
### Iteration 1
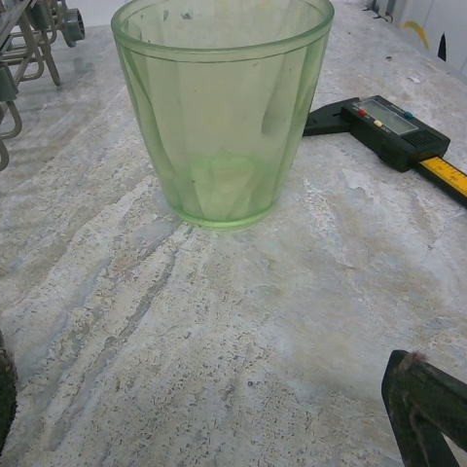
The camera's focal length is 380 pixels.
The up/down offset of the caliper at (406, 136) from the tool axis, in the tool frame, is 3 centimeters up.

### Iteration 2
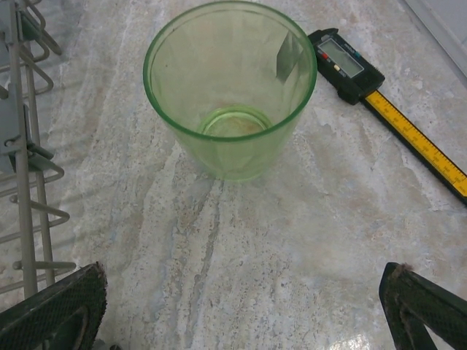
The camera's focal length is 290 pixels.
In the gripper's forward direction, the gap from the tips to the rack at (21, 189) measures 4 centimeters.

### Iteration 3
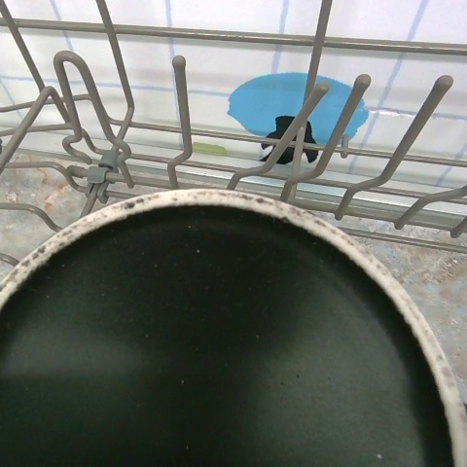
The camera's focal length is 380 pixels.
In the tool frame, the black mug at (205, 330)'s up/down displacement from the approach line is 3 centimeters up.
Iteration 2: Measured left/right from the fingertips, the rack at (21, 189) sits 10 centimeters left.

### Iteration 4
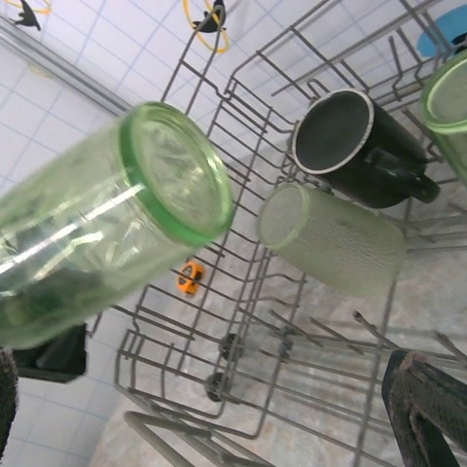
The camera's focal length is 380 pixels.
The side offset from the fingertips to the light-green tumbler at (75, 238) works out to 5 centimeters left.
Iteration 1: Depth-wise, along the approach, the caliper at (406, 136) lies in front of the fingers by 14 centimeters.
